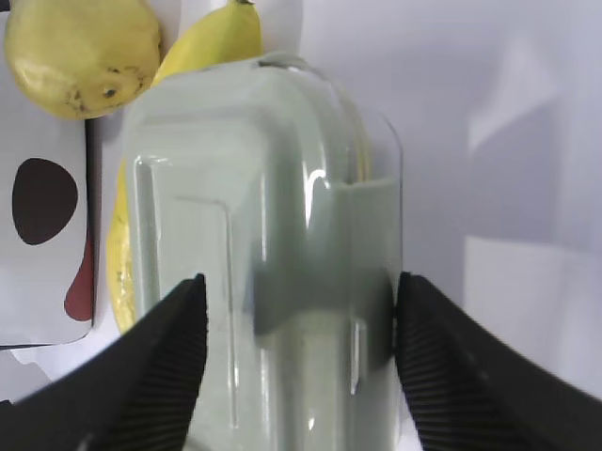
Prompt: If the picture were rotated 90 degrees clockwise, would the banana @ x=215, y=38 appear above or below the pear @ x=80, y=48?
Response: below

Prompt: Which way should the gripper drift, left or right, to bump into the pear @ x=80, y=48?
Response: left

